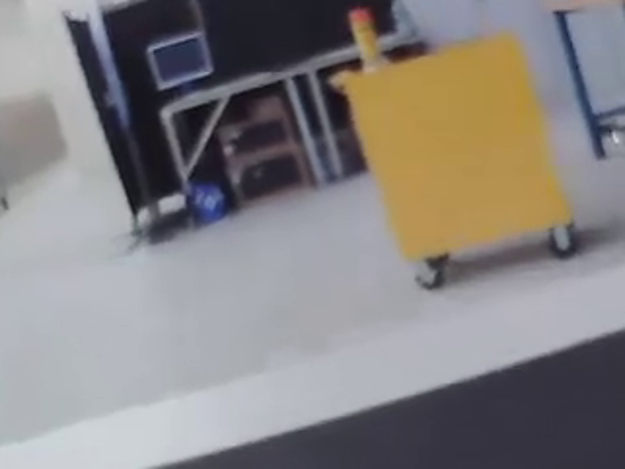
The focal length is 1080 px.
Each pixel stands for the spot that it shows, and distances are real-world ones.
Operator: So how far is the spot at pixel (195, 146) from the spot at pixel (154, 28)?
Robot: 89.9 cm
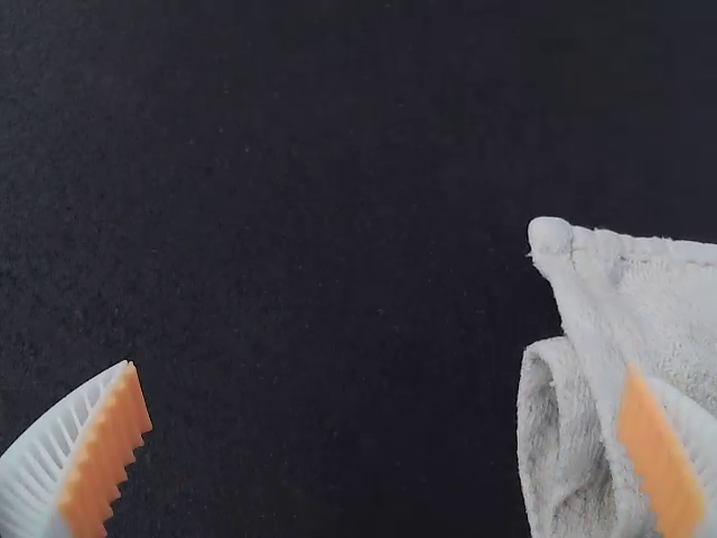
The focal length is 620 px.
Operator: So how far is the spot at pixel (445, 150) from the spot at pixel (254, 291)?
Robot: 7.5 cm
